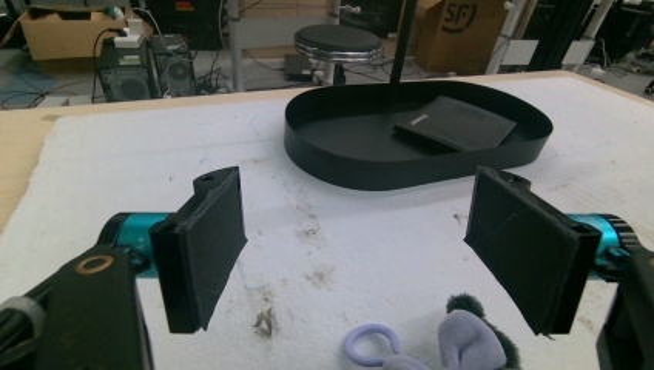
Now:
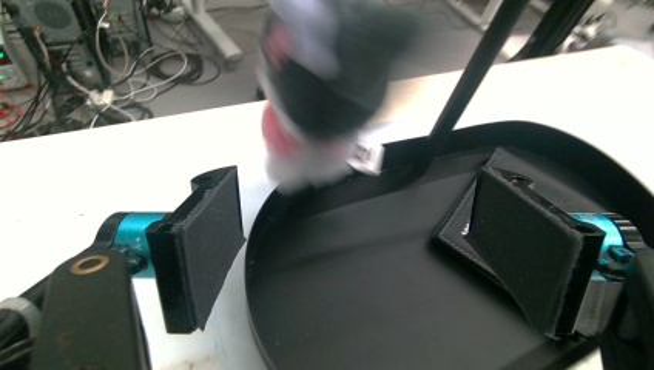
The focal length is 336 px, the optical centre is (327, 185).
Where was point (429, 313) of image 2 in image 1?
[390, 157]
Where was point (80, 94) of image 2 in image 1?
hidden
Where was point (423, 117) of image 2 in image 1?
hidden
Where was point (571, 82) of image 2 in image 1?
[510, 80]
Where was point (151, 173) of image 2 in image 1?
[230, 105]
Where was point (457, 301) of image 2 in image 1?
[408, 154]
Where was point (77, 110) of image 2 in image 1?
hidden
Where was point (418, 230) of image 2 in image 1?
[387, 130]
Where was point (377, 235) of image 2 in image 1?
[360, 130]
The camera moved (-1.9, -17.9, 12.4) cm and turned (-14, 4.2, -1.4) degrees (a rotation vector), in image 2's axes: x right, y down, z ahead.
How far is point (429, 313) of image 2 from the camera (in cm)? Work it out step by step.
Match in image 1: (390, 157)
Lens distortion: small
Without the rotation = (390, 157) rotated by (14, -4.2, 1.4) degrees = (369, 73)
Parallax in y = 73 - 313 = -240 px
Pixels from centre = 73 - 185 = -112 px
Depth = (focal length * move down - pixels from centre * move ahead) / parallax = (336 * (-17.9) - (-112) * 12.4) / (-240) = (-6014.4 - (-1388.8)) / (-240) = -4625.6 / (-240) = 19.3 cm
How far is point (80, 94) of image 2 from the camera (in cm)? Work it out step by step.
Match in image 1: hidden, so can't triangulate
Estimated depth ≈ 112.1 cm
